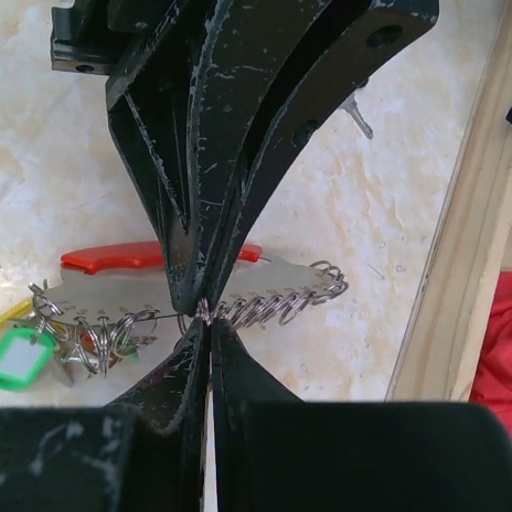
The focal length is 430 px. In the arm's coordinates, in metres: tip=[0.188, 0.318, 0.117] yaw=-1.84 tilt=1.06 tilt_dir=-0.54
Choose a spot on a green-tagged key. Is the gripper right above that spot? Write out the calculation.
Green-tagged key: pixel (18, 361)
Where the gripper would land: (131, 325)
Gap right in the image ~ -0.059 m
Gap up in the image ~ -0.017 m
Image right, in the arm's axes = (cos(yaw), sin(yaw)) = (cos(-1.84), sin(-1.84)) = (-0.266, -0.964)
Image up, in the arm's axes = (-sin(yaw), cos(yaw)) = (0.964, -0.266)
Move = gap right * image right + gap up * image up = -0.059 * (-0.266, -0.964) + (-0.017) * (0.964, -0.266) = (-0.001, 0.061) m
New position = tip + move = (0.188, 0.318) + (-0.001, 0.061) = (0.187, 0.379) m
Distance to move = sqrt((-0.001)**2 + 0.061**2) = 0.061 m
Lined up (within 0.02 m)? 0.061 >= 0.02, so no
